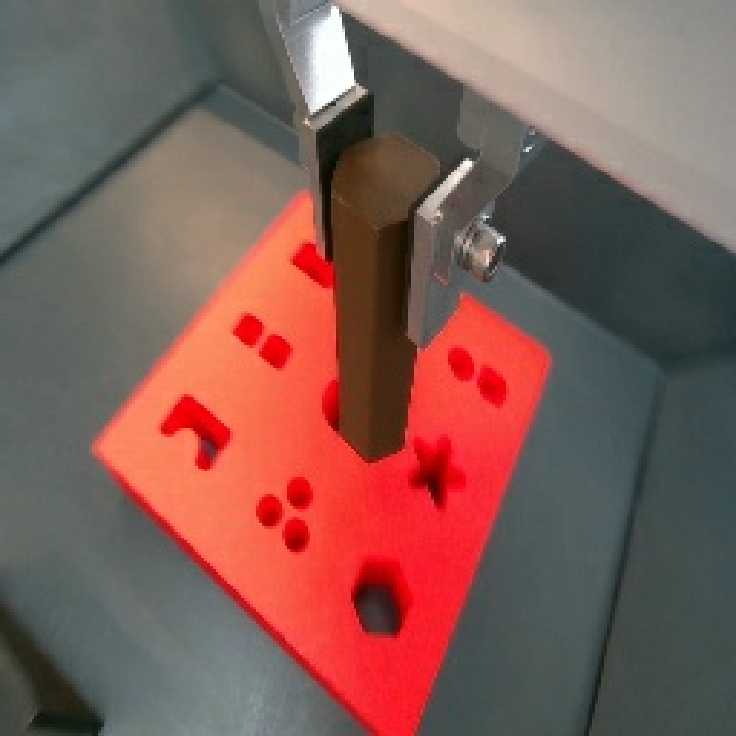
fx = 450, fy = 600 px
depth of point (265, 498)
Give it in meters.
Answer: 0.276
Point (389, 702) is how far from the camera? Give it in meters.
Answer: 0.235
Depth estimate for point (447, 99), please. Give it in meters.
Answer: 0.396
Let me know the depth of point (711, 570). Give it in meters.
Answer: 0.279
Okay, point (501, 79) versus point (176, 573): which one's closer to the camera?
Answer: point (501, 79)
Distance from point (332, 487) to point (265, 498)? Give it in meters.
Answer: 0.041
